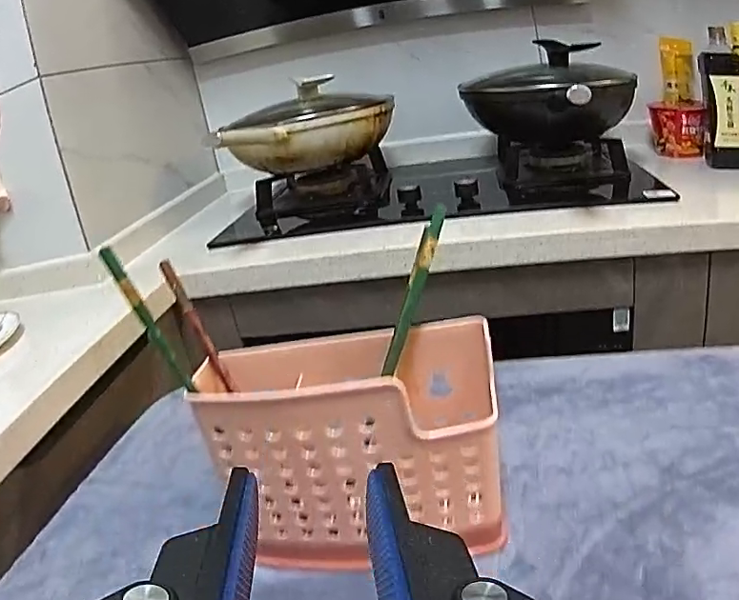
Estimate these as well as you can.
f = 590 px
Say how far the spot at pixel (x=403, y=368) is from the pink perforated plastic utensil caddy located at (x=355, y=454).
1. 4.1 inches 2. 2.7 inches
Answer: 2. 2.7 inches
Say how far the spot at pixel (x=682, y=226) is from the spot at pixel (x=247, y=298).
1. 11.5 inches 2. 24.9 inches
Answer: 2. 24.9 inches
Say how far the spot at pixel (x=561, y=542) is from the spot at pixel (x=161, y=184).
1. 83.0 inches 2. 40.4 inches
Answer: 2. 40.4 inches
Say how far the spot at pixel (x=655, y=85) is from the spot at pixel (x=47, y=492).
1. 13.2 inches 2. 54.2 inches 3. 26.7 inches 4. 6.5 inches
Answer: 2. 54.2 inches
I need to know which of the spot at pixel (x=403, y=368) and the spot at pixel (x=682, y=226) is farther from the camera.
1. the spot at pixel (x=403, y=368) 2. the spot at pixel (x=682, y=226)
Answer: 2. the spot at pixel (x=682, y=226)
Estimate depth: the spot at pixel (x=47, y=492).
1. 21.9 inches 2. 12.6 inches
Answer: 1. 21.9 inches
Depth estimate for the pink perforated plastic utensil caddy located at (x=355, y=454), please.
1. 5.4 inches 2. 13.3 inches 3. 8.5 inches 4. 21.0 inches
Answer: 2. 13.3 inches
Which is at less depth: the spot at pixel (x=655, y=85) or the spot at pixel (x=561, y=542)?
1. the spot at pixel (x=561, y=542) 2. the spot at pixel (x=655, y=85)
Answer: 1. the spot at pixel (x=561, y=542)
